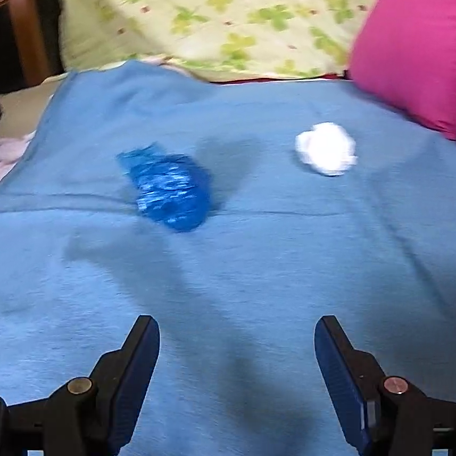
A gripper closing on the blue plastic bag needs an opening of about 6.3 cm.
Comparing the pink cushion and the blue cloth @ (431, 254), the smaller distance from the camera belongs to the blue cloth.
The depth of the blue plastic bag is 27.9 cm.
